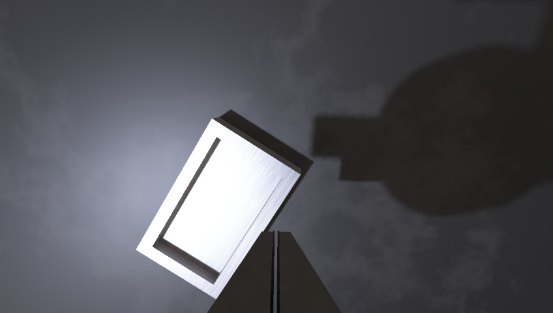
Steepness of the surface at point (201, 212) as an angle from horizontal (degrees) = 0
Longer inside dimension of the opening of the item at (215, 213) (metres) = 0.074
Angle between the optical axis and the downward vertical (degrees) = 11
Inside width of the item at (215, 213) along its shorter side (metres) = 0.041
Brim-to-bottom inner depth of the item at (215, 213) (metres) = 0.008
